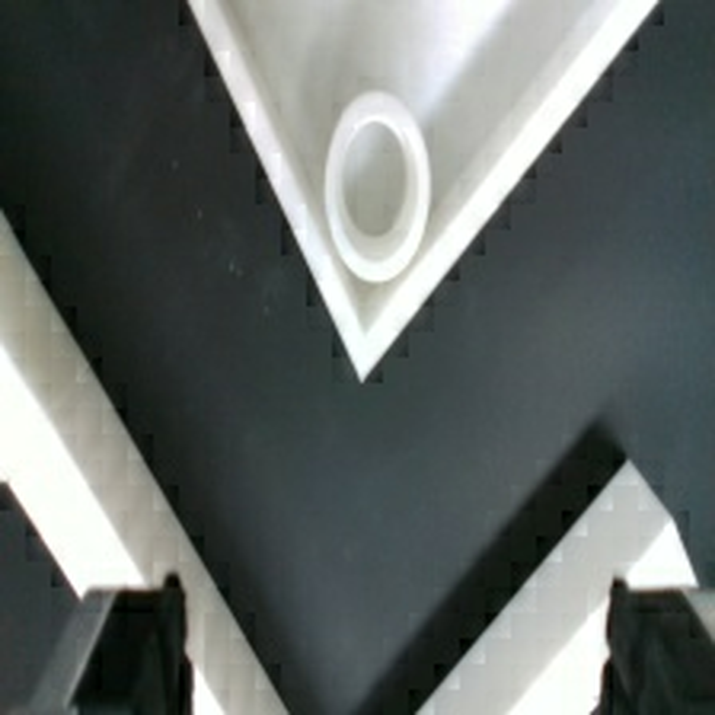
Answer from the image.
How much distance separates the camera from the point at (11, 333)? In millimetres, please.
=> Looking through the camera, the point at (11, 333) is about 162 mm away.
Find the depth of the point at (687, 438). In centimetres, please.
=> The z-distance from the camera to the point at (687, 438) is 20.1 cm.
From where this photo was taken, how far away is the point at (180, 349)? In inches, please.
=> From the viewpoint of this photo, the point at (180, 349) is 7.3 in away.
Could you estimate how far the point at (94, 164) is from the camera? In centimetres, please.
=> Relative to the camera, the point at (94, 164) sits at a depth of 17.2 cm.
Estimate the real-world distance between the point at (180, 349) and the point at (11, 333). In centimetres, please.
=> The 3D distance between the point at (180, 349) and the point at (11, 333) comes to 5.1 cm.
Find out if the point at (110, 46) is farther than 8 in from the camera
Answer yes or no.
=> No
